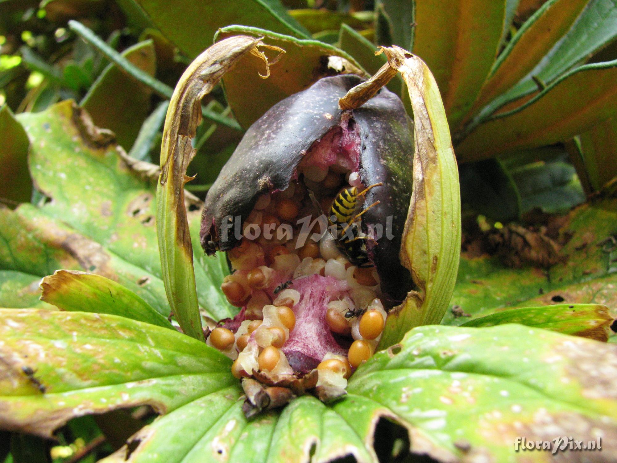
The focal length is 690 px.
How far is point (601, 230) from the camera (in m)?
0.14
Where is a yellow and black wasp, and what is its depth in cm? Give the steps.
Location: (349, 224)
Opposite edges: (346, 187), (354, 264)
Size in pixels = sqrt((354 - 346)**2 + (264 - 187)**2) = 77 px
Real size ~ 1.2 cm
Depth = focal length * real size / size in pixels = 690 * 1.2 / 77 = 10.8 cm
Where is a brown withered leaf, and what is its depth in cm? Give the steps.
Location: (179, 164)
Opposite edges: (181, 327), (216, 43)
Size in pixels = sqrt((216 - 181)**2 + (327 - 43)**2) = 286 px
Real size ~ 4.5 cm
Depth = focal length * real size / size in pixels = 690 * 4.5 / 286 = 10.9 cm
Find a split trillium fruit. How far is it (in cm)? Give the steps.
Location: (311, 235)
Opposite edges: (284, 381), (346, 75)
Size in pixels = sqrt((346 - 284)**2 + (381 - 75)**2) = 312 px
Real size ~ 5.1 cm
Depth = focal length * real size / size in pixels = 690 * 5.1 / 312 = 11.3 cm
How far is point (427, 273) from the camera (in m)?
0.10
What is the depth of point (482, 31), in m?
0.13
